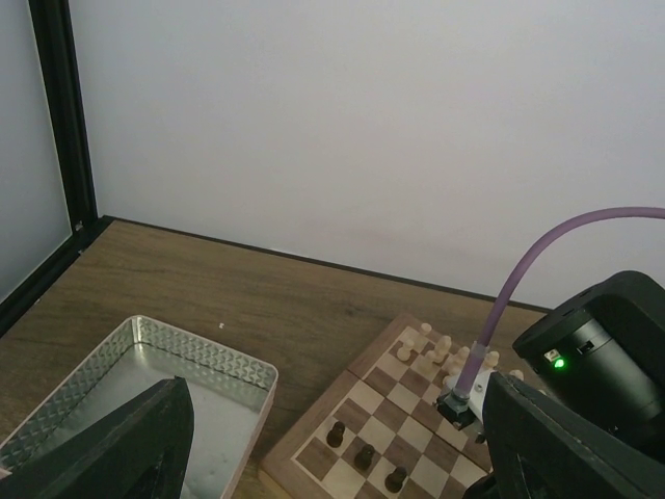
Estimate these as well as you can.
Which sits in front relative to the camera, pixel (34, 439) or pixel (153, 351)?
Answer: pixel (34, 439)
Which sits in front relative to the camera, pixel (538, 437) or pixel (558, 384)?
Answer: pixel (538, 437)
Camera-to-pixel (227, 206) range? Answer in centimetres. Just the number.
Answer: 63.7
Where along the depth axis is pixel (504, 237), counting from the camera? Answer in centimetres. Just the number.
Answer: 64.6
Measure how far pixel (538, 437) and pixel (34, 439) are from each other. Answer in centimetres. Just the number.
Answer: 41.7
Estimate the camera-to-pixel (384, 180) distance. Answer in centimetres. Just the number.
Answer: 59.8
